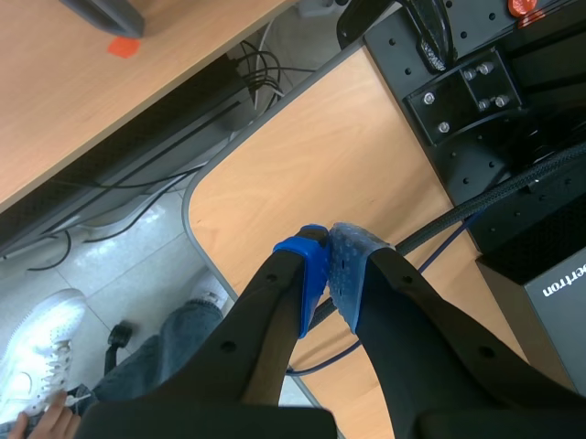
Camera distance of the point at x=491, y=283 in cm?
37.0
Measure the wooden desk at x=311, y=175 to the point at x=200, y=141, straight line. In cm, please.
35.4
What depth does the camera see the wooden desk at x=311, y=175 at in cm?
35.0
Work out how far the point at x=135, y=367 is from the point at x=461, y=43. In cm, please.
86.8
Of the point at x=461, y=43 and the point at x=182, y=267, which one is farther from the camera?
point at x=182, y=267
